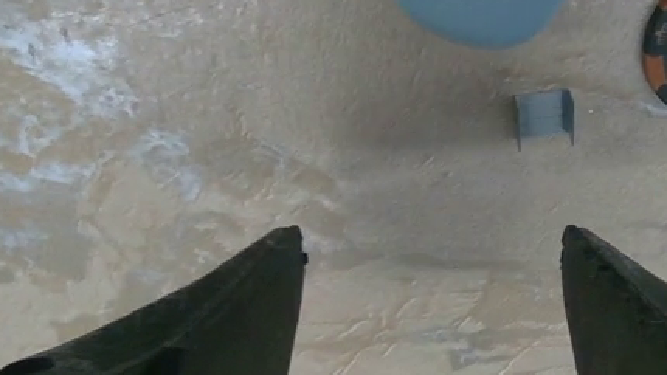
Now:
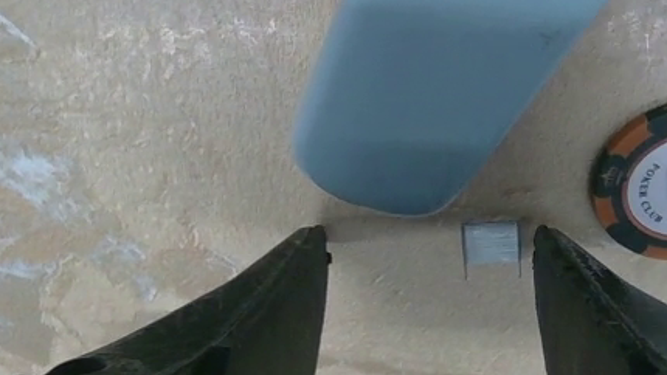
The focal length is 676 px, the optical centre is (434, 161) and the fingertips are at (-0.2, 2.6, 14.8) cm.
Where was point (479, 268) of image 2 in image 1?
[529, 143]
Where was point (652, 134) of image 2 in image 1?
out of view
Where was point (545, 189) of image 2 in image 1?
[597, 53]
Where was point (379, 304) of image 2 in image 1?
[427, 188]
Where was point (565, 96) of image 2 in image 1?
out of view
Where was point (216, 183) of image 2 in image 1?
[266, 63]
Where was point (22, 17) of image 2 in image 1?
out of view
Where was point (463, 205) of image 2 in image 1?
[517, 73]
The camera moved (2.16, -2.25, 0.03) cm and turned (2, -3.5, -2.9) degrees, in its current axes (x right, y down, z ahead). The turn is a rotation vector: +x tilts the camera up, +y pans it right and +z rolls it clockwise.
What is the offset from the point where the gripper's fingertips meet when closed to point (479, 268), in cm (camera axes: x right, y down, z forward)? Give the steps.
Match in image 1: (529, 143)
Lens distortion: small
Corrected for the turn = (529, 143) rotated by (-2, 3.5, 2.9) degrees = (572, 172)
Shift in y = 172 - 268 = -96 px
Pixels from centre = 172 - 161 = 11 px
Depth = (focal length · move down - pixels from centre · move ahead) / shift = (676 · (-2.25) - 11 · 0.03) / (-96) = (-1521 - 0.33) / (-96) = -1521.33 / (-96) = 15.8 cm
Right of the camera = (x - centre x) · depth / focal length = (479 - 434) · 15.8 / 676 = 1.1 cm
Down from the camera = (y - centre y) · depth / focal length = (268 - 161) · 15.8 / 676 = 2.5 cm
From the fingertips = (right, down, depth) - fingertips = (1.1, 2.5, 15.8) - (-0.2, 2.6, 14.8) = (1.3, -0.1, 1.0) cm
Between the fingers? maybe
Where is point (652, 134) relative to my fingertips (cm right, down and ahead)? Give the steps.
Match in image 1: out of view, so can't triangulate
Depth ≈ 13.4 cm
Right of the camera = (x - centre x) · depth / focal length = (652 - 434) · 13.4 / 676 = 4.3 cm
Down from the camera = (y - centre y) · depth / focal length = (134 - 161) · 13.4 / 676 = -0.5 cm
From the fingertips = (right, down, depth) - fingertips = (4.3, -0.5, 13.4) - (-0.2, 2.6, 14.8) = (4.5, -3.1, -1.4) cm
Between the fingers? no
